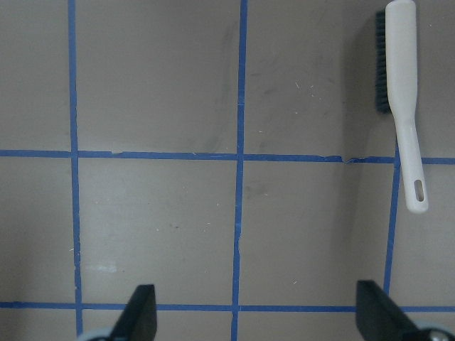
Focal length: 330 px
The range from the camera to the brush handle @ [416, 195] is 42 centimetres.
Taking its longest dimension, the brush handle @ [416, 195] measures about 12 centimetres.
